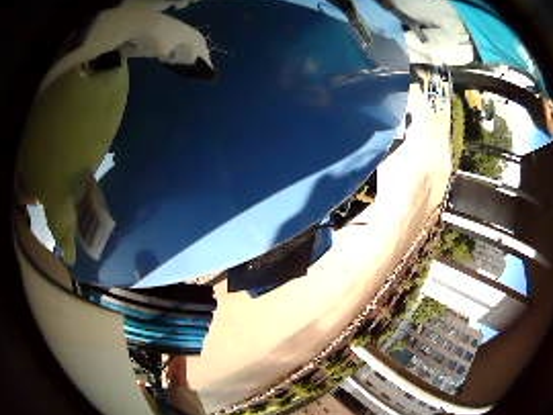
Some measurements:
> How far apart are the spot at pixel 242,234 and the spot at pixel 400,189 in real space, point to point, in feet?
9.4 ft
> How far apart are the spot at pixel 257,191 and the spot at pixel 365,311 in real space, point to point, in feet?
15.0 ft
> How far apart are the spot at pixel 363,256 and the spot at pixel 369,101 in real space, point to point, in feet?
7.7 ft
> Looking at this photo, what's the depth of the spot at pixel 369,101, in feet?
0.6 ft
> Say which is more distant from the camera: the spot at pixel 363,256 or the spot at pixel 242,234.
The spot at pixel 363,256
> Which is farther from the spot the photo was taken from, the spot at pixel 365,311 or the spot at pixel 400,189?
The spot at pixel 365,311
> 20 ft: is the spot at pixel 316,326 farther than that from the camera? True or false?
False
